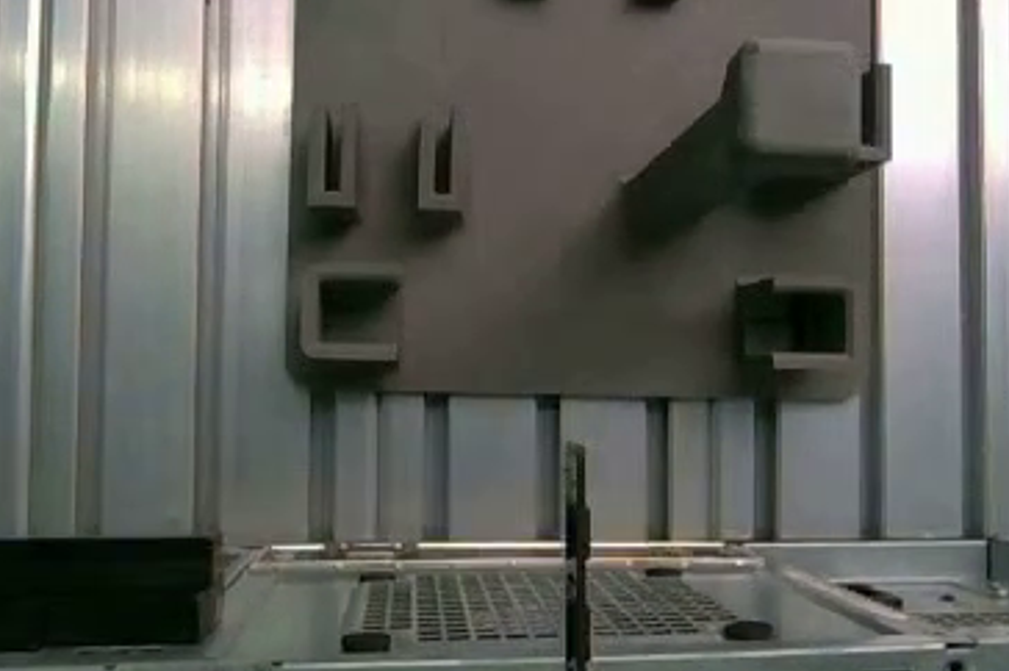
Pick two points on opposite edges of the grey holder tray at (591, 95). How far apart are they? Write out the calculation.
Physical size: about 20.1 cm
Opposite edges: (294, 83), (887, 96)
Apparent size = sqrt((887 - 294)^2 + (96 - 83)^2) = 593 px
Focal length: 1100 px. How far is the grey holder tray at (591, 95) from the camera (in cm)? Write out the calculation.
Depth = focal length * physical size / apparent size = 1100 * 20.1 / 593 = 37.3 cm
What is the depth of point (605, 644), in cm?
22.9
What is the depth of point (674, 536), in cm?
39.1
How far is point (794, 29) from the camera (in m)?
0.398
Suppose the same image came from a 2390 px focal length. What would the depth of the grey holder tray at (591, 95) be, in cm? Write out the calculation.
Depth = focal length * physical size / apparent size = 2390 * 20.1 / 593 = 81.0 cm
